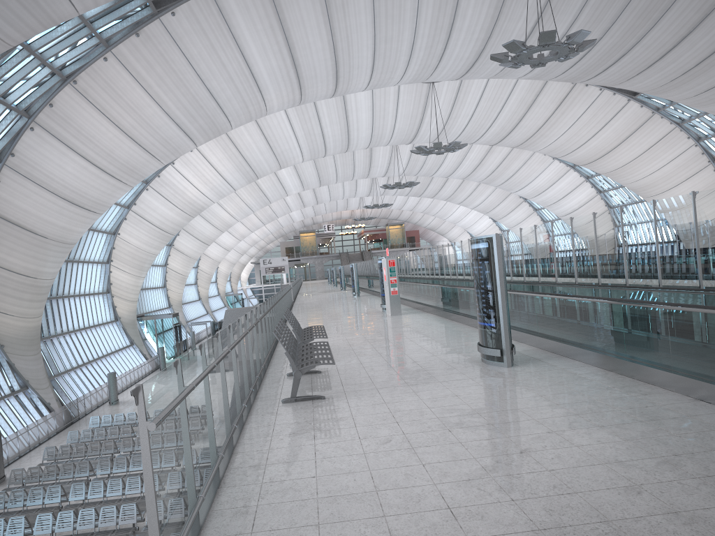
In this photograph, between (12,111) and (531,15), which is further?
(531,15)

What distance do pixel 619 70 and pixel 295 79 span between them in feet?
58.6

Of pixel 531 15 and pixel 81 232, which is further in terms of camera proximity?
pixel 81 232

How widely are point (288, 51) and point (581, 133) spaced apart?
2970cm

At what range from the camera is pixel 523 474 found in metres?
4.41

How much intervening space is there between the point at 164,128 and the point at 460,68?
15976 millimetres

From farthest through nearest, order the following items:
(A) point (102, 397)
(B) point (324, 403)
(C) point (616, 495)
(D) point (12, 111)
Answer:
(A) point (102, 397) → (D) point (12, 111) → (B) point (324, 403) → (C) point (616, 495)

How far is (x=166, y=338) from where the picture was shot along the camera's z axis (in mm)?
53285

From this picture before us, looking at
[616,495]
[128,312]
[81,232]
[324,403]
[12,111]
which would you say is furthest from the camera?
[128,312]

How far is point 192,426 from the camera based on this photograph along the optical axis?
4508 mm

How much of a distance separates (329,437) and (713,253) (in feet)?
18.7

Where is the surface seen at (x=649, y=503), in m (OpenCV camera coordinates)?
(1.76, 1.42, 3.73)

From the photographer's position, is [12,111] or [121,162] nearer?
[12,111]

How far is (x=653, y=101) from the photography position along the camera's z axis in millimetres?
45135

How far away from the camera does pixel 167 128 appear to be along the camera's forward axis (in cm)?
2962

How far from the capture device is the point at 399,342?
496 inches

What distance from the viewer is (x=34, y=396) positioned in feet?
100

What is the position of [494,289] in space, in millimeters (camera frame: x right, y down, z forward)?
(1937, 311, 8744)

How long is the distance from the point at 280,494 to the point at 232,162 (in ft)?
144

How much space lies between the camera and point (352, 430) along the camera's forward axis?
19.8 ft

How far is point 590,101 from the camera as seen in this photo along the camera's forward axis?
151 ft

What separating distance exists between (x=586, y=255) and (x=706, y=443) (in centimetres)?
740

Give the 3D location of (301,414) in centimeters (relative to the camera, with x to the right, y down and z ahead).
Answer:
(-63, 164, 690)
